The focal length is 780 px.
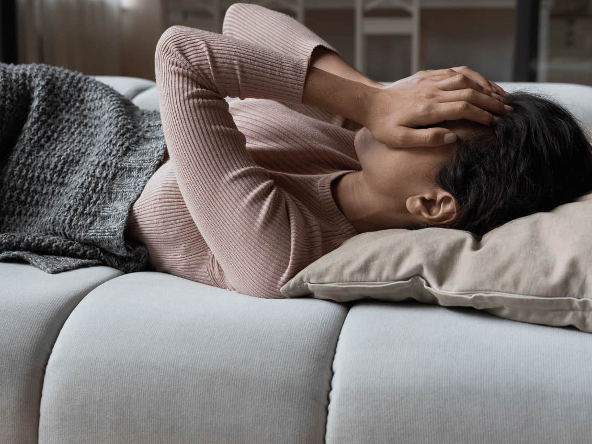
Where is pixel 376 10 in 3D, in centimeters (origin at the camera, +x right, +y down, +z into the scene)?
(60, -157, 587)

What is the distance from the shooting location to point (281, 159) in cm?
130

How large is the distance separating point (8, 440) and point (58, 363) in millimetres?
113

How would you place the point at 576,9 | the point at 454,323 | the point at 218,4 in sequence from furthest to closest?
1. the point at 218,4
2. the point at 576,9
3. the point at 454,323

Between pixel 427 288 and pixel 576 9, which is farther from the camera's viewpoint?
pixel 576 9

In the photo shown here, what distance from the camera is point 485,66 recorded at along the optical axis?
5.83 metres

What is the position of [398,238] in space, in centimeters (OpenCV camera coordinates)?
(14, 2, 106)

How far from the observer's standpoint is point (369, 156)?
1.16 m

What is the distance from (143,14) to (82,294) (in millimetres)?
4882

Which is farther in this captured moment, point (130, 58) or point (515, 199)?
point (130, 58)

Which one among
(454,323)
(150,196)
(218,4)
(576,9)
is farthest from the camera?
(218,4)

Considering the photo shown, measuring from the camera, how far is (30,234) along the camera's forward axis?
1.30m

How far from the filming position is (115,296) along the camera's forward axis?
1072 millimetres

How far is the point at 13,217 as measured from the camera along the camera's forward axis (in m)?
1.37

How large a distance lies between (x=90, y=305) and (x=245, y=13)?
701mm

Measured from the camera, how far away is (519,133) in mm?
1070

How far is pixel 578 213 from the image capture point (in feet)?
3.33

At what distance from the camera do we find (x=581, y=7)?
3764 millimetres

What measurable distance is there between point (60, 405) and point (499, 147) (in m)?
0.66

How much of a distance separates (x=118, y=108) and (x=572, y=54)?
299 centimetres

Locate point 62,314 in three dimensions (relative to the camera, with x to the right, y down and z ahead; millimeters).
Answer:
(-315, 124, 1055)

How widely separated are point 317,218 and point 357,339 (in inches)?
11.2
